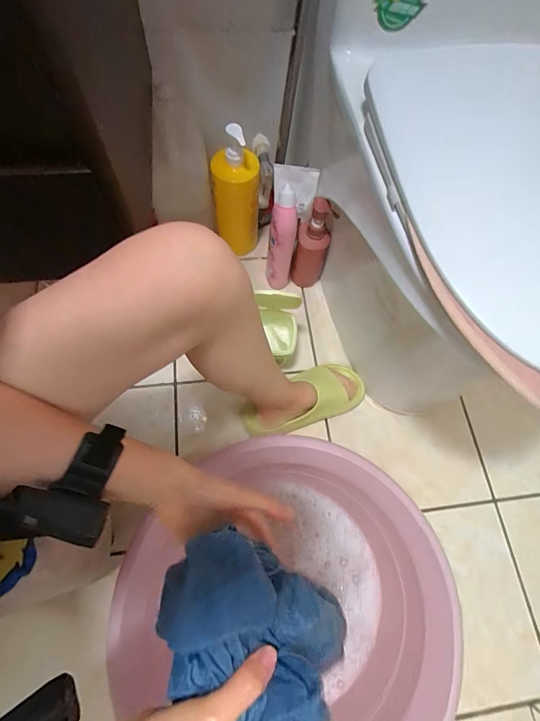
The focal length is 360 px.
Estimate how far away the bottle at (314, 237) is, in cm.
78.6
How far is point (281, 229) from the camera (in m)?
0.724
